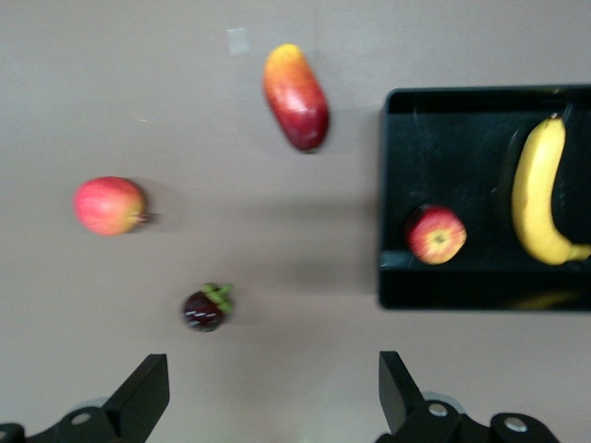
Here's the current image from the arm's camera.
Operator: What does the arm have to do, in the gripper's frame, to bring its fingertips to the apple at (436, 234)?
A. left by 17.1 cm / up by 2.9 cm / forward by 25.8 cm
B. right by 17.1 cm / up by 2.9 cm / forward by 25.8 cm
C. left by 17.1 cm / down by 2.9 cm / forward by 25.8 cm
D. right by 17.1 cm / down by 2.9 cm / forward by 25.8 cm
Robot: B
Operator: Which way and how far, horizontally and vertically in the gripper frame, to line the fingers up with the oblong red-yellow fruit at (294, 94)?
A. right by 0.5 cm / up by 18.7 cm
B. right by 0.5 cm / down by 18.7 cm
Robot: A
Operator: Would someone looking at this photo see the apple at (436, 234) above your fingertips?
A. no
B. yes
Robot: B
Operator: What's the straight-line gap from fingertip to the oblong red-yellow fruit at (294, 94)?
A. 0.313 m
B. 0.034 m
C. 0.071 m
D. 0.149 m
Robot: A
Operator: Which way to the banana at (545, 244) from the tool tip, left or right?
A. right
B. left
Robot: A
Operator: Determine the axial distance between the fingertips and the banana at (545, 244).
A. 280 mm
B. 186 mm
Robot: A
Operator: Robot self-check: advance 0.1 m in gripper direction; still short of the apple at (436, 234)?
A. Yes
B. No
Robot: A
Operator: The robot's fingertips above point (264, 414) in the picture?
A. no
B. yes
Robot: B
